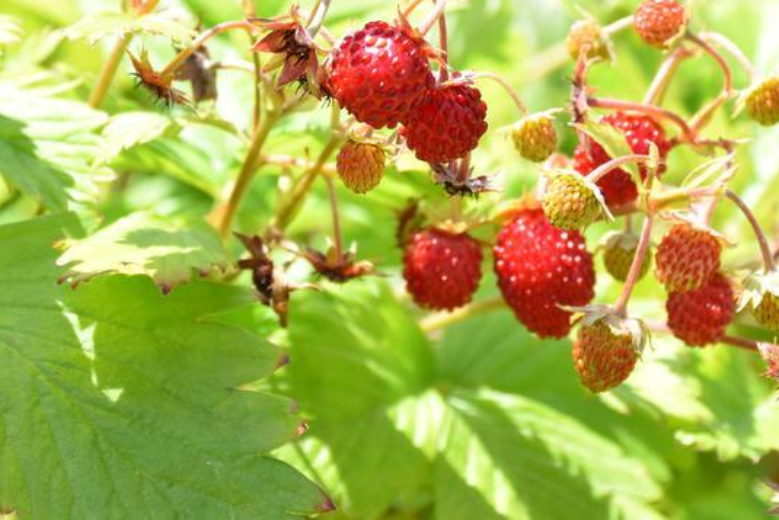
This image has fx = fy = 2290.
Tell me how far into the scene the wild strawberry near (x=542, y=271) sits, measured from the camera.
10.3 in.
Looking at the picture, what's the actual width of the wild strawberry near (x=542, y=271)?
0.4 in, roughly.
